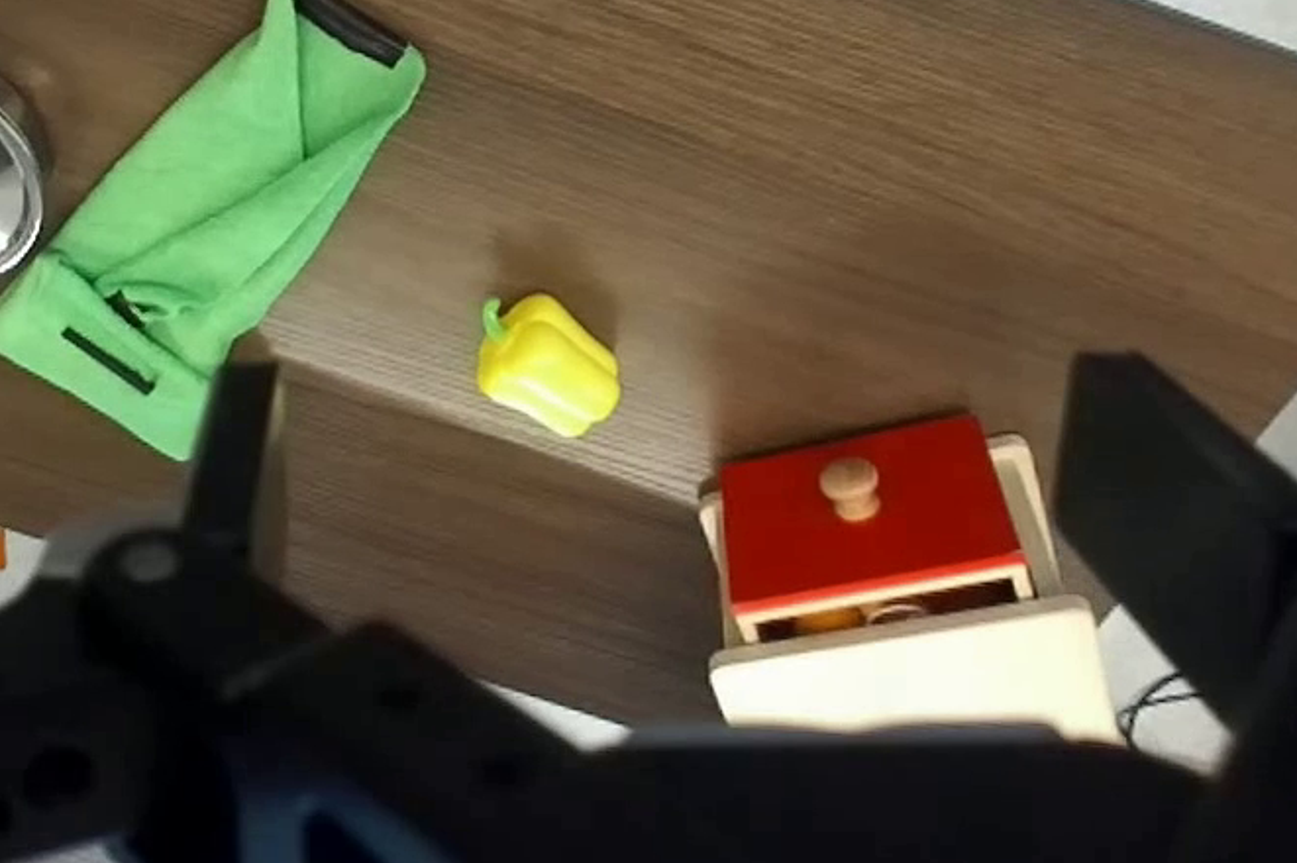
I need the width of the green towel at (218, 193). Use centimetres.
Maybe 9.0 cm.
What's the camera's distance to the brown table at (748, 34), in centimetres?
I'd estimate 56.2 cm.
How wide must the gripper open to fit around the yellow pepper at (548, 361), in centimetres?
4.9 cm or so.
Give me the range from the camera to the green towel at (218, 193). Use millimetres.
621 mm or so.
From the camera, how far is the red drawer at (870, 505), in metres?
Estimated at 0.619 m.
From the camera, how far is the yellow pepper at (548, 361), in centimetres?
That's 62.1 cm.
